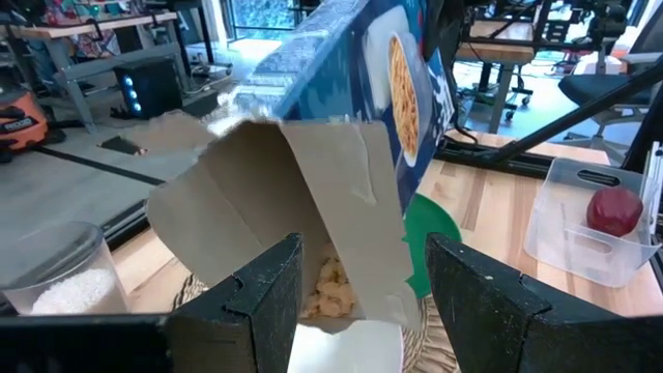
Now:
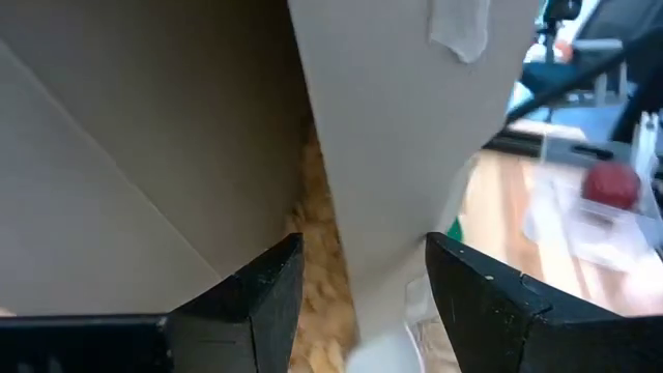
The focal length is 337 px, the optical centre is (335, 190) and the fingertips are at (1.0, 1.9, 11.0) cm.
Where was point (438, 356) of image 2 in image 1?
[435, 346]
